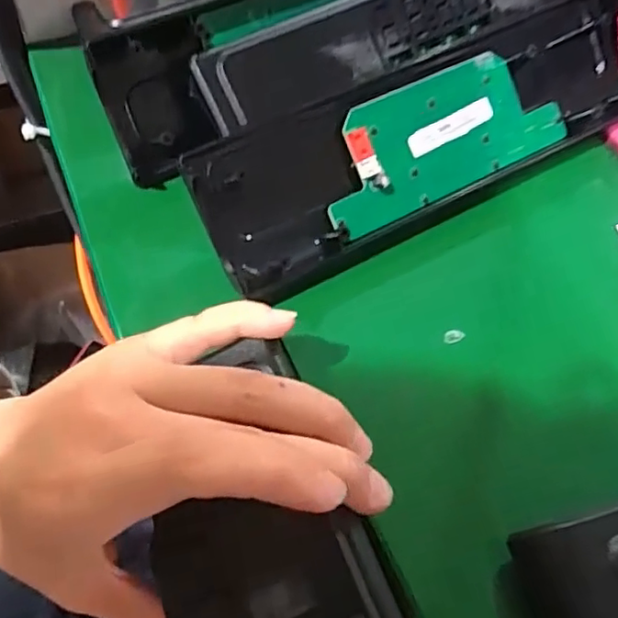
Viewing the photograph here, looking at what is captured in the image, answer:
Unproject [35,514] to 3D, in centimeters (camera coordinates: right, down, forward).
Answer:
(-7.6, 5.7, 16.3)

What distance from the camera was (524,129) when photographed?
310mm

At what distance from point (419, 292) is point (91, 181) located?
168 mm

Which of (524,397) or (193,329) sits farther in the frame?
(524,397)

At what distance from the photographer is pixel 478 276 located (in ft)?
0.925

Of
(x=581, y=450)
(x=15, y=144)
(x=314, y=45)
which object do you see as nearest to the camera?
(x=581, y=450)

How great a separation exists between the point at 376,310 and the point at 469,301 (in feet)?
0.140

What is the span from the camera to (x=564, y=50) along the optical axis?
0.320 metres

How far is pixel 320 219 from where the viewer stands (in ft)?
0.919

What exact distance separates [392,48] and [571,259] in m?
0.133

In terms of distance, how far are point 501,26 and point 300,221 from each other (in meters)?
0.149

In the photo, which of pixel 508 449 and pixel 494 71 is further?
pixel 494 71

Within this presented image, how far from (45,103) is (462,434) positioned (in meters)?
0.272

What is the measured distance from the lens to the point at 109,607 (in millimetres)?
195

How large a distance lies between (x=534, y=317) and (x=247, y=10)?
0.648ft

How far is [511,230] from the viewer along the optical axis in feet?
0.964

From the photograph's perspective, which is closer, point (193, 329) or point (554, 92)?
point (193, 329)

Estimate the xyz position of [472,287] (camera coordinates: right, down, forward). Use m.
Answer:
(0.074, -0.010, 0.280)

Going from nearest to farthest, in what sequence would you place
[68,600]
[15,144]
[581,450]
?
[68,600] < [581,450] < [15,144]

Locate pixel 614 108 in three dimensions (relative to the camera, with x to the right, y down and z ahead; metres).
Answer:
(0.159, -0.105, 0.322)

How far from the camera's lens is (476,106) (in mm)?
297

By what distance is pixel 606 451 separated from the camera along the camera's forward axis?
252 millimetres

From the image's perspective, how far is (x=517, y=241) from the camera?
0.957 ft
